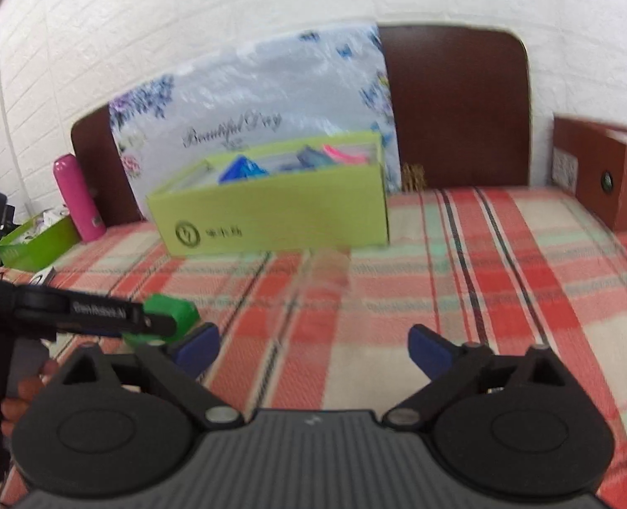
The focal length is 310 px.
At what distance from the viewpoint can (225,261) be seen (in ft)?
1.137

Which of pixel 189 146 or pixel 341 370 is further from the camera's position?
pixel 189 146

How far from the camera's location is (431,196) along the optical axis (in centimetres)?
39.1

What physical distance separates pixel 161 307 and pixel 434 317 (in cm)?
23.2

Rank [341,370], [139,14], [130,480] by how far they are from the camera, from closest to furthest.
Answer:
[130,480] → [341,370] → [139,14]

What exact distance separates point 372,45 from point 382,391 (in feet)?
1.297

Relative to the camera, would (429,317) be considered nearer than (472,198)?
Yes

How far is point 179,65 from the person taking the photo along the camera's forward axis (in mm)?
405

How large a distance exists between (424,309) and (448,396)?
0.181 meters

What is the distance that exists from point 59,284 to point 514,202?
690mm

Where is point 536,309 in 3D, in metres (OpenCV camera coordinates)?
(0.181, 0.045, 0.201)

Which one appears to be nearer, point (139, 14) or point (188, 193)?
point (188, 193)

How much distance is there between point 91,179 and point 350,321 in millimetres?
634

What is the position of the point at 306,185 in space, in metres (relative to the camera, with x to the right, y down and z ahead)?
(-0.007, -0.065, 0.287)

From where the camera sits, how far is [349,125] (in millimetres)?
400

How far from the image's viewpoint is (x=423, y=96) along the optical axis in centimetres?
35.9

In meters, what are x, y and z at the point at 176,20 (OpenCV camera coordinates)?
(-0.225, -0.384, 0.362)

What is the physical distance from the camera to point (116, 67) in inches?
16.37

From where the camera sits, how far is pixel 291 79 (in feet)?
1.243

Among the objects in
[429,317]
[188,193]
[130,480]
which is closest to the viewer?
[130,480]

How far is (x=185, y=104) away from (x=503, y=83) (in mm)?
474

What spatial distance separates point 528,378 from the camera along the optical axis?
64 millimetres

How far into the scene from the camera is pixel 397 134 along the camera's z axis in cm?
39.4
